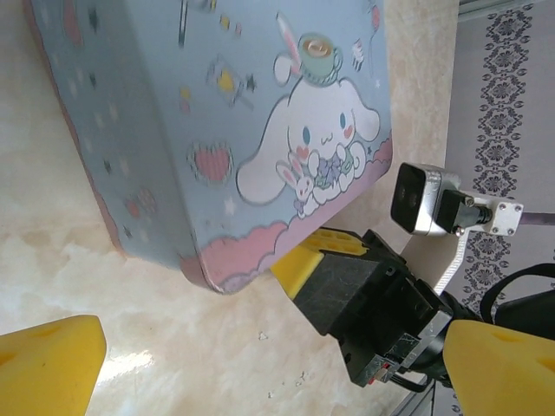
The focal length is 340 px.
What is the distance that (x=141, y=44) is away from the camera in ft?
0.305

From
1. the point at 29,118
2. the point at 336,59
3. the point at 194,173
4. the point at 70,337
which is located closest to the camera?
the point at 70,337

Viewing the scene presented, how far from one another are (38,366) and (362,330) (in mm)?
179

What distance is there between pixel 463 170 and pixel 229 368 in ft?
2.084

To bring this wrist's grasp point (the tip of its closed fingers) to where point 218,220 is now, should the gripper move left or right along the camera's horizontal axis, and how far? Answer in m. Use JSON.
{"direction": "left", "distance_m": 0.019}

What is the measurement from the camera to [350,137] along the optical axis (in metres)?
0.185

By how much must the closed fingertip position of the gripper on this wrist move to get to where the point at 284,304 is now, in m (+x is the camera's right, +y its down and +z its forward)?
(0.010, 0.042, 0.185)

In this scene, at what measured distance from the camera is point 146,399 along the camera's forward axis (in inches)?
7.37

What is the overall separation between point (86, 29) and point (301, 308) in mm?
168

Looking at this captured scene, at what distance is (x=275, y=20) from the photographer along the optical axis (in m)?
0.132

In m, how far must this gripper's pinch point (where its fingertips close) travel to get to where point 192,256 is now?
0.040

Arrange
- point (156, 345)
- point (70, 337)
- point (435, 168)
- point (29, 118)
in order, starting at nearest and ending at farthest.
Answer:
1. point (70, 337)
2. point (29, 118)
3. point (156, 345)
4. point (435, 168)

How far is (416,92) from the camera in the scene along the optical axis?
0.483 meters

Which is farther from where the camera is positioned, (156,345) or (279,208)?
(156,345)

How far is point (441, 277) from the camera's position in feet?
0.690

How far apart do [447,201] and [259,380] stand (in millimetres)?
188

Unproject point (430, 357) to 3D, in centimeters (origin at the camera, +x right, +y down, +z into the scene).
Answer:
(10.2, 9.4, 21.6)

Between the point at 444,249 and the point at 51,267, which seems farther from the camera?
the point at 444,249

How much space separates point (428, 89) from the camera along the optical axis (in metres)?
0.524

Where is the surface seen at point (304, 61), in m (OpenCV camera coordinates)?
(0.014, -0.065, 0.148)

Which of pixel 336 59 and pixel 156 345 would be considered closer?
pixel 336 59

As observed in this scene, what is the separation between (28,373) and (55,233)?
0.095 meters

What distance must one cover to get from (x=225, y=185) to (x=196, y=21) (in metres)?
0.053

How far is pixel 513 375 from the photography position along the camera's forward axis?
69mm

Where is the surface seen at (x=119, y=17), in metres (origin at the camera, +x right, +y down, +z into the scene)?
(-0.042, -0.053, 0.093)

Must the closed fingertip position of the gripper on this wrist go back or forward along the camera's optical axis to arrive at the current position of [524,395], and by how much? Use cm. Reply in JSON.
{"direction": "back", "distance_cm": 2.7}

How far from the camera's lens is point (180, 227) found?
11.3cm
